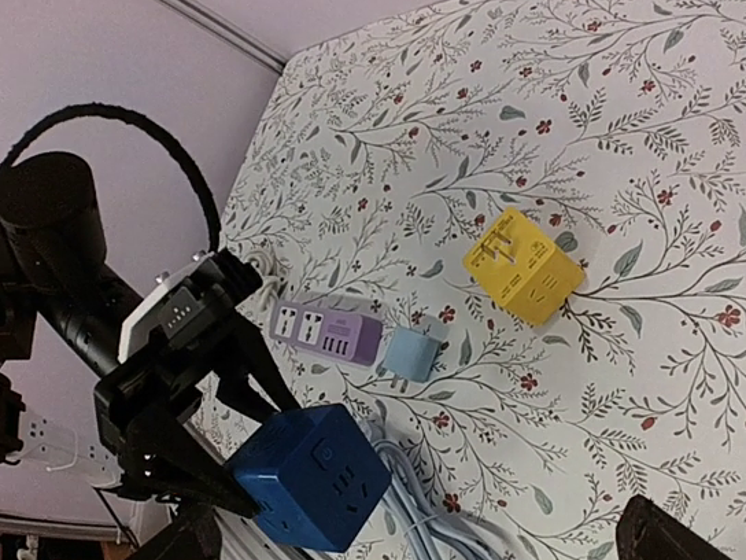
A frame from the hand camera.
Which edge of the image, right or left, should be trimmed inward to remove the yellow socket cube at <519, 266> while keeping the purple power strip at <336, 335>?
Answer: right
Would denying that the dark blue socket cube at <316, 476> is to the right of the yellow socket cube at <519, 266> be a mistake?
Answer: no
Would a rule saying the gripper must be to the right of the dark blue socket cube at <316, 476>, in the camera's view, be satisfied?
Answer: yes
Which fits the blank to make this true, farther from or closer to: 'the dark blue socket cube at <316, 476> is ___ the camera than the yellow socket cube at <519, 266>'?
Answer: closer to
